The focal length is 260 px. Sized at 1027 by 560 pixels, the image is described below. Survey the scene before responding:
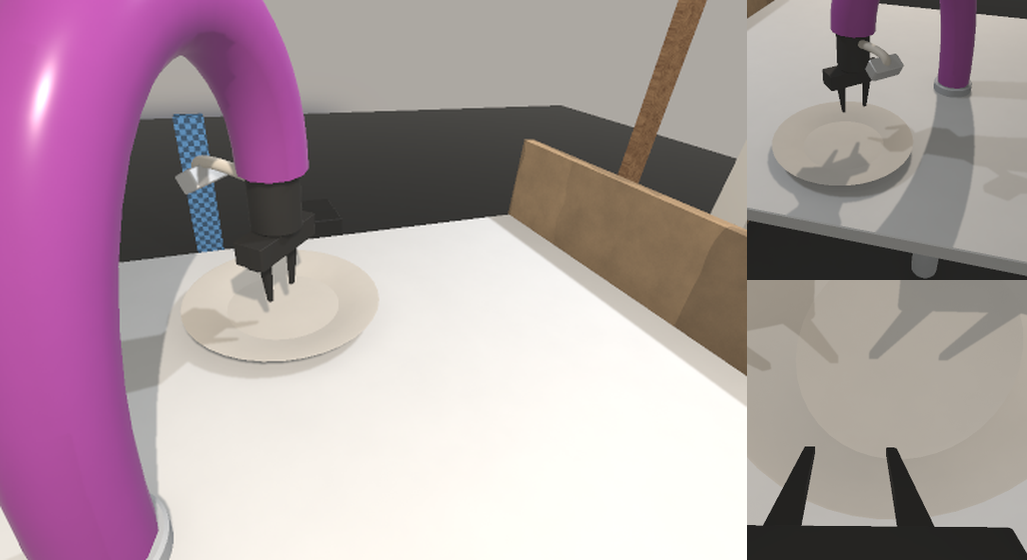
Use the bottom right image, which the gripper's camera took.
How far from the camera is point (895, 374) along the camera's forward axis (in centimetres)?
18.1

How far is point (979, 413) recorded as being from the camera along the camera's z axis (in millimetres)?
206

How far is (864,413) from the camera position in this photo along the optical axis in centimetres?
19.4

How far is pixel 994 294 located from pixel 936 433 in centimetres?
10.1

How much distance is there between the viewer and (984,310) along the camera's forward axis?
166 millimetres

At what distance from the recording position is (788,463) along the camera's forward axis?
0.648 feet

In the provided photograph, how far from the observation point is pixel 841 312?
0.510 ft

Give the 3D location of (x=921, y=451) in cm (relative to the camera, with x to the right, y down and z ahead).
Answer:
(2.7, 2.5, 21.9)

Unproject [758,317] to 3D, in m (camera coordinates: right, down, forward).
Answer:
(-0.075, -0.060, 0.144)

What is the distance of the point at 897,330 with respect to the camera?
16.6cm

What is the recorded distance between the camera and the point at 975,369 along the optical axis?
0.610 feet

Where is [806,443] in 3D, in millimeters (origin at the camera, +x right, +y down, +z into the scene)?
(-62, 18, 196)

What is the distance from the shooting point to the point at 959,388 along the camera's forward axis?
0.192 meters
